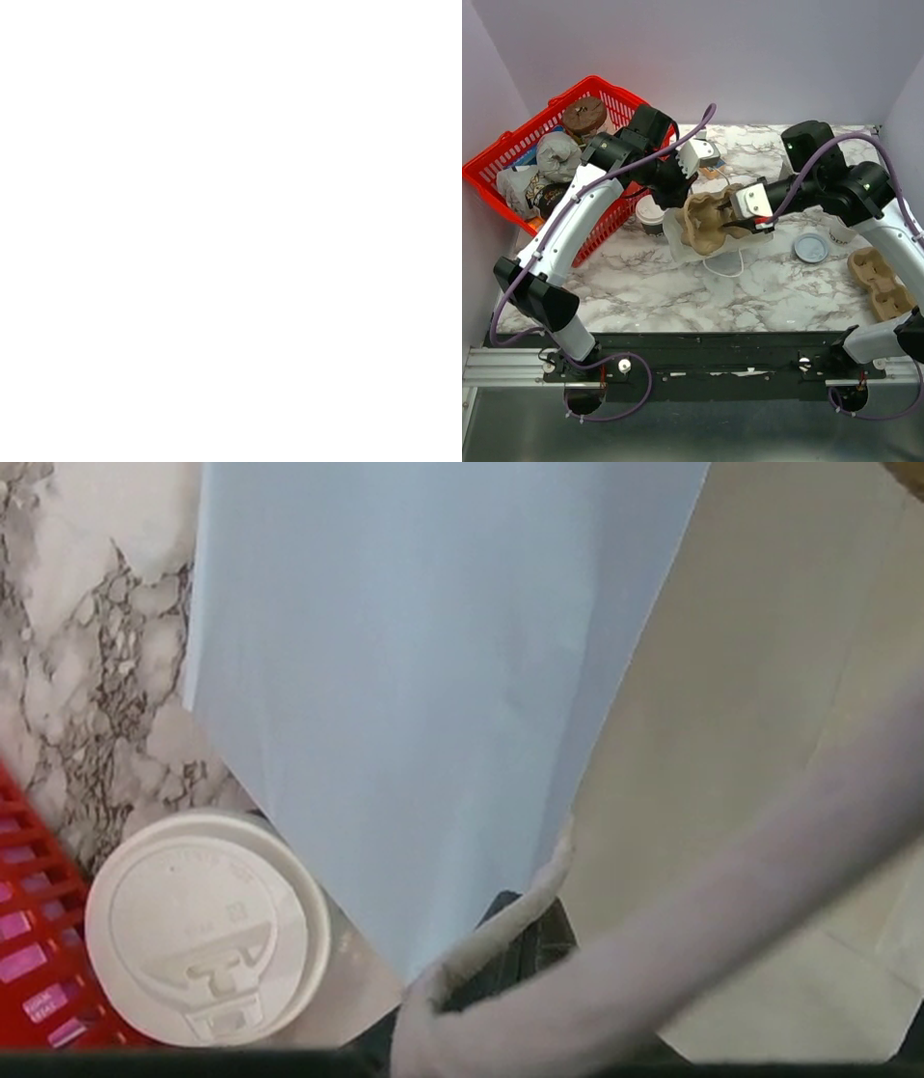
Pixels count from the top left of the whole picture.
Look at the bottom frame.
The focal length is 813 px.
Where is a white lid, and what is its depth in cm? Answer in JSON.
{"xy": [209, 928], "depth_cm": 29.0}
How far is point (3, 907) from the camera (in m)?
0.32
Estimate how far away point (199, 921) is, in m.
0.29
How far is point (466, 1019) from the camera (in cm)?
8.5
